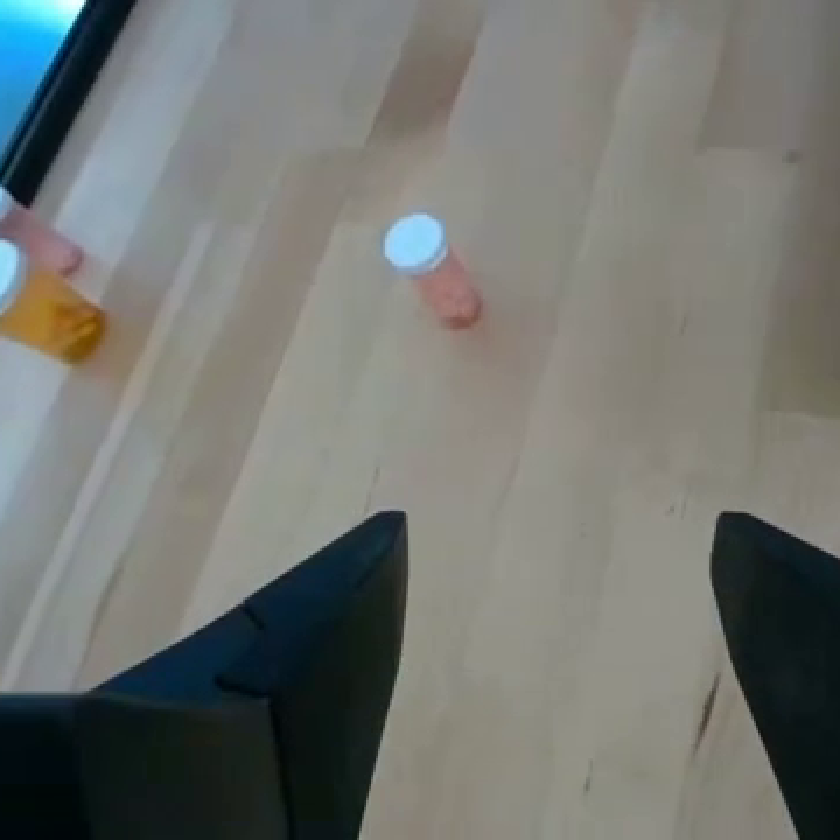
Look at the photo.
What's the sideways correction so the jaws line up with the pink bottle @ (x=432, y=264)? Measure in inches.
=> 1.4 left
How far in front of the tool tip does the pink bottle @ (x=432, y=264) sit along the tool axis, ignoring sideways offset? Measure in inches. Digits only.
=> 9.0
